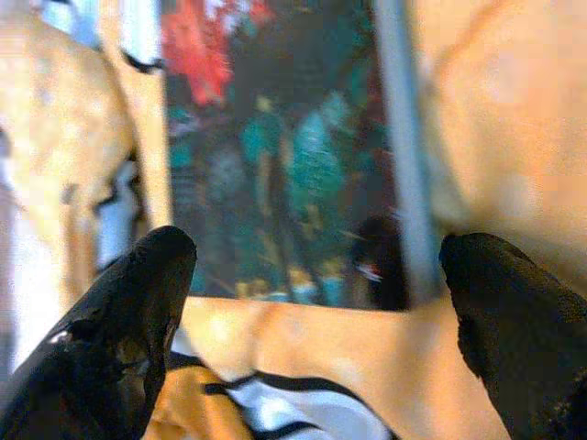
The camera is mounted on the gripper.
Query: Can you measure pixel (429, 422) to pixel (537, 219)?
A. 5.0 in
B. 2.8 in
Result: B
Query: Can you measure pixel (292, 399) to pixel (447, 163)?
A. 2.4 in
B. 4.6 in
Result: B
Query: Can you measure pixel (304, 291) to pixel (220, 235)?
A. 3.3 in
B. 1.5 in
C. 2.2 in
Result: C
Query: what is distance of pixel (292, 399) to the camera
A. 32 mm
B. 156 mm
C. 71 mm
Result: B
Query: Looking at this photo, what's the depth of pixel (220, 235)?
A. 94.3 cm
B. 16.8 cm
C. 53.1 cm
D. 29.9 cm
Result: B
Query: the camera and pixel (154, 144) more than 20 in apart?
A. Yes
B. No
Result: B
